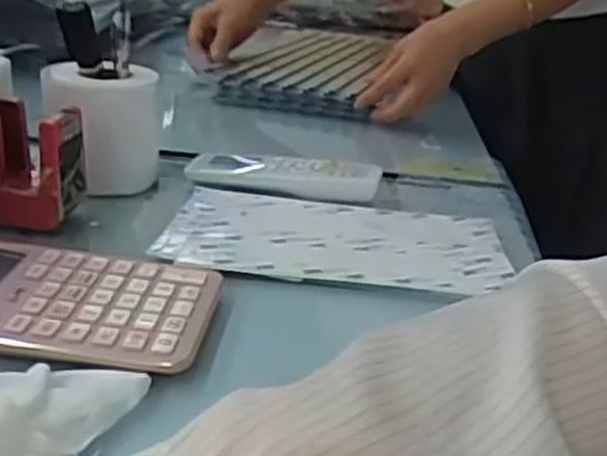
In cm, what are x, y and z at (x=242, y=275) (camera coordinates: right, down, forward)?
(-3.9, 3.1, 49.4)

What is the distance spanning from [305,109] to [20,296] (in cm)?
52.6

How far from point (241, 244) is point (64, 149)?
136 mm

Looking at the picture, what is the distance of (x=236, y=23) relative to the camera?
3.322 ft

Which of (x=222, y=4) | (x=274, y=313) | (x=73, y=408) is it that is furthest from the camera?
(x=222, y=4)

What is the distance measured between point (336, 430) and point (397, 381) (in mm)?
35

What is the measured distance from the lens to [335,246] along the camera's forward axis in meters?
0.546

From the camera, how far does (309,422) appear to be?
9.90 inches

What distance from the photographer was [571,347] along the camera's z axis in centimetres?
30.1

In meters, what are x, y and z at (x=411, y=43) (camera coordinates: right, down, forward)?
(0.116, -0.197, 0.819)

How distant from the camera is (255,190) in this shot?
62.2 centimetres

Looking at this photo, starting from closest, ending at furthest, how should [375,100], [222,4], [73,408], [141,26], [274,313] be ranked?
[73,408] → [274,313] → [375,100] → [222,4] → [141,26]

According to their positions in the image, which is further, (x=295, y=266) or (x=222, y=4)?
(x=222, y=4)

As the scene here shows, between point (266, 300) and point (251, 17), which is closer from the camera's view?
point (266, 300)

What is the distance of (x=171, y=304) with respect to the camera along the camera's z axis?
434 mm

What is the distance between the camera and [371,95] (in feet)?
2.821

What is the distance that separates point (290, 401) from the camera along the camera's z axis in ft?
0.848

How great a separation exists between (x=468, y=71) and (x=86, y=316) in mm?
588

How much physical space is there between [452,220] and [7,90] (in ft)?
1.288

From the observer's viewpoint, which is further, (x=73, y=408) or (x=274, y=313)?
(x=274, y=313)

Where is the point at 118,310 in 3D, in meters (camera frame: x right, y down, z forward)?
(-0.101, 0.045, 0.425)

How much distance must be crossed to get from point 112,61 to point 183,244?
0.654 ft

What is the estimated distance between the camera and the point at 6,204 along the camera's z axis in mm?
533
